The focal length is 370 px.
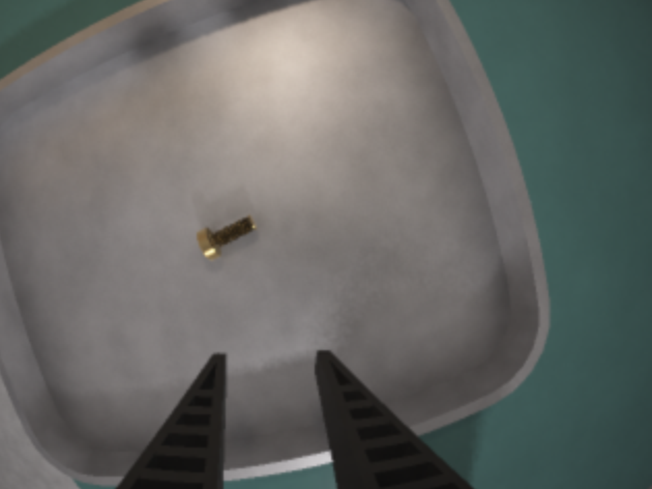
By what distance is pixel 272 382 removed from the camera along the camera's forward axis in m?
0.180

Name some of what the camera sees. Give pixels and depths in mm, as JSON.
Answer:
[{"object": "tray", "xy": [288, 137], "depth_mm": 171}, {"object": "bolt", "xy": [226, 235], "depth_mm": 162}]

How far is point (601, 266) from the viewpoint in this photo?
19.3 centimetres

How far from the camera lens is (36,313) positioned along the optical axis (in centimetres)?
16.8

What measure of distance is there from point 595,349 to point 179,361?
0.257 m

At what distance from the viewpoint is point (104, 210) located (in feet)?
0.548

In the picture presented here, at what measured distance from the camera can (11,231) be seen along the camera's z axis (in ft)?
0.535

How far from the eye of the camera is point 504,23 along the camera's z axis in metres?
0.177

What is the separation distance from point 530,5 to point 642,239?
0.557 feet

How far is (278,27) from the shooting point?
166 millimetres

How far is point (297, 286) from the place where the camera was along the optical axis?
0.580 ft

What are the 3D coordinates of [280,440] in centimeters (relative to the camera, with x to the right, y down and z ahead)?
(-1.9, 10.2, 17.4)

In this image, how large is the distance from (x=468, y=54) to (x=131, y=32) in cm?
16.6

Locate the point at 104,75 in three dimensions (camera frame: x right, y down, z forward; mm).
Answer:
(-119, -92, 161)
